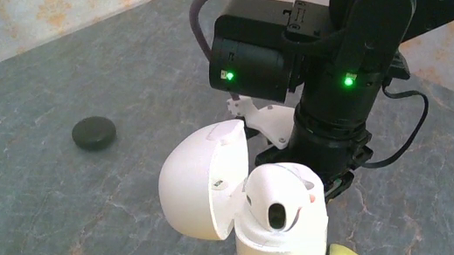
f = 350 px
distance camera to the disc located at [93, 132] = 0.415 meters.
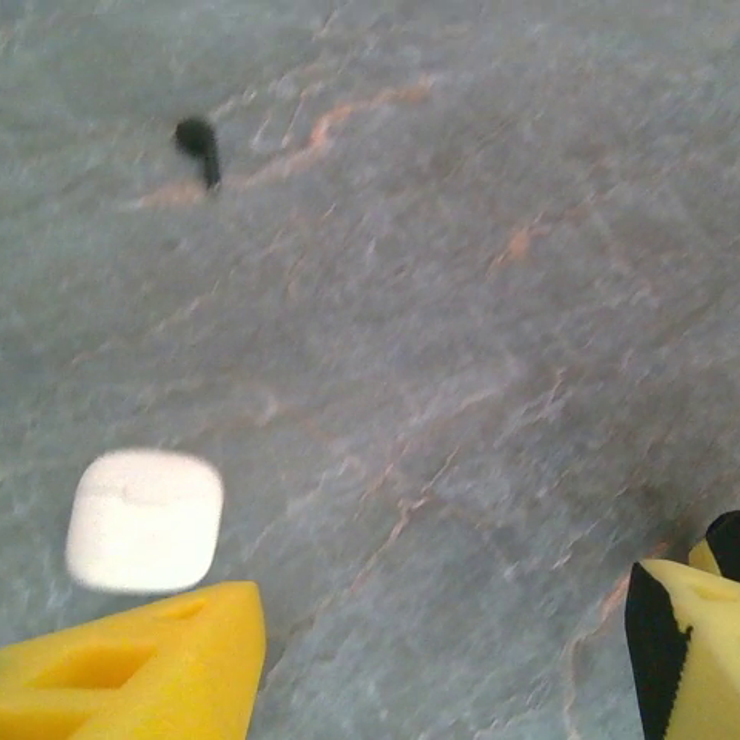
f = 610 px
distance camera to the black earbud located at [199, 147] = 0.261 meters.
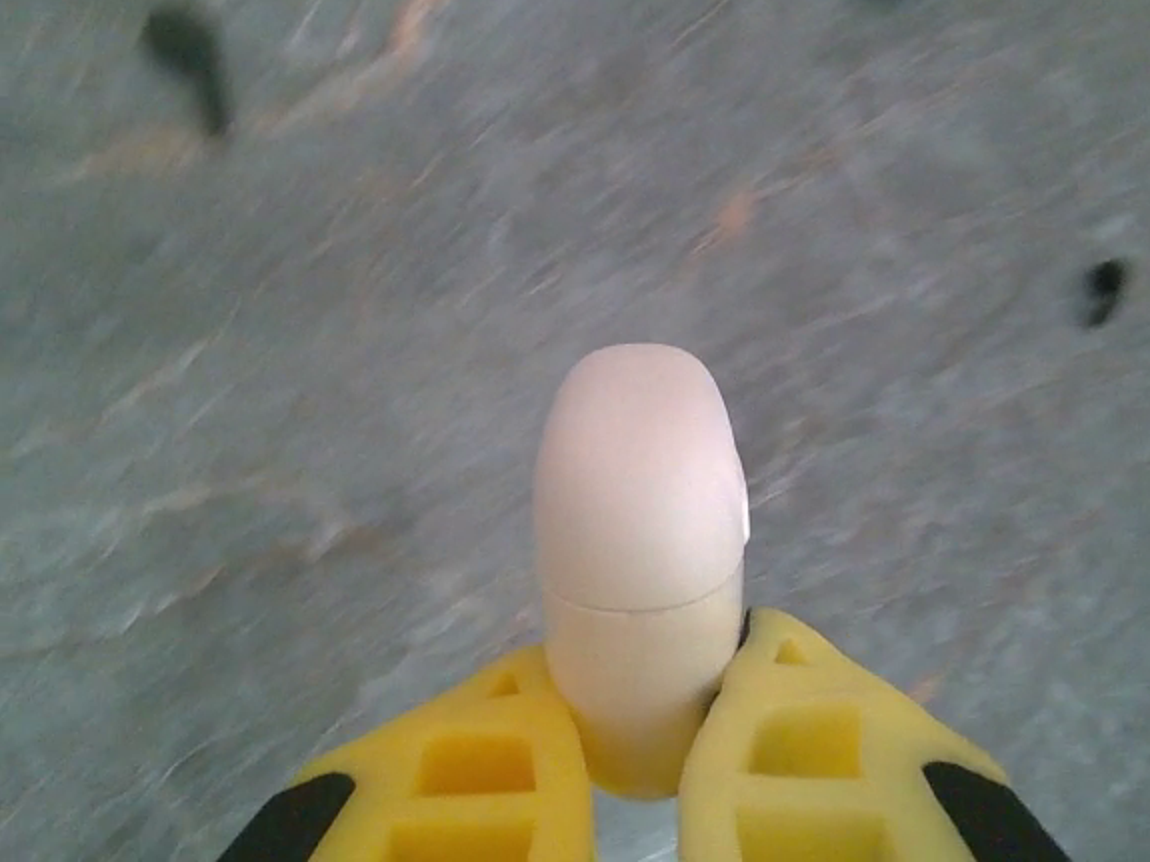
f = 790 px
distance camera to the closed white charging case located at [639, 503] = 0.069 meters.
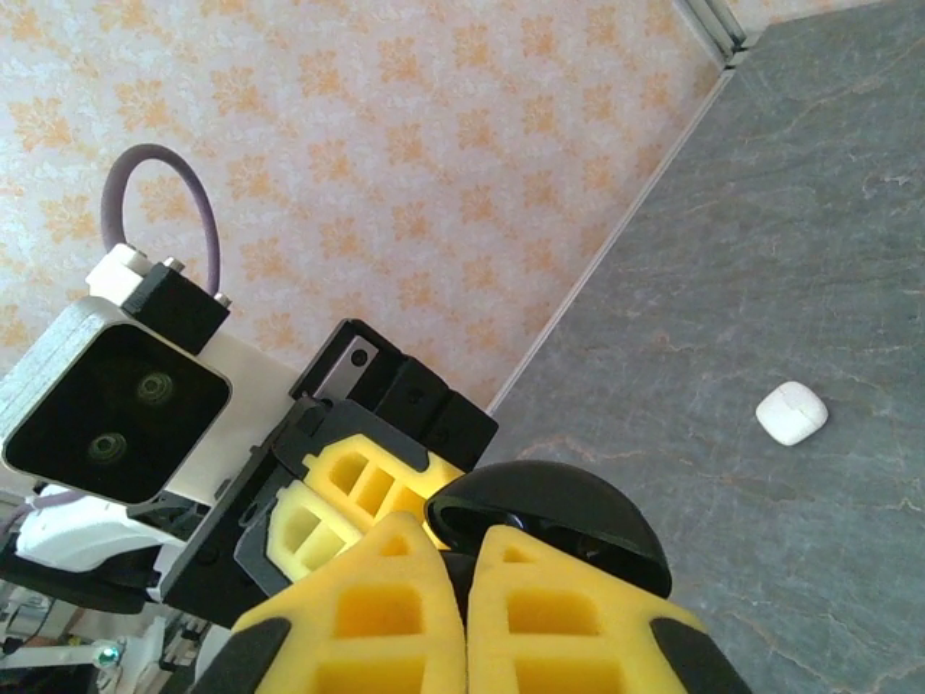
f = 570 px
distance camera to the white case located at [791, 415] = 0.436 meters.
